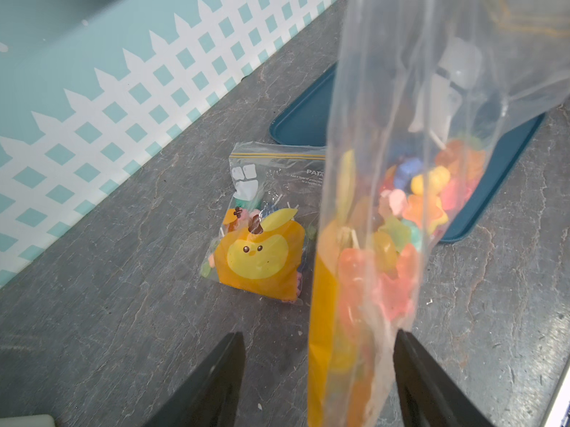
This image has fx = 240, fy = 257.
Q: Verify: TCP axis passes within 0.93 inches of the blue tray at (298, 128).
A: No.
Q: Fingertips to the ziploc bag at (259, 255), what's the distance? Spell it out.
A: Nine inches.
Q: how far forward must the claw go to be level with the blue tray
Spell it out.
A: Sixteen inches.
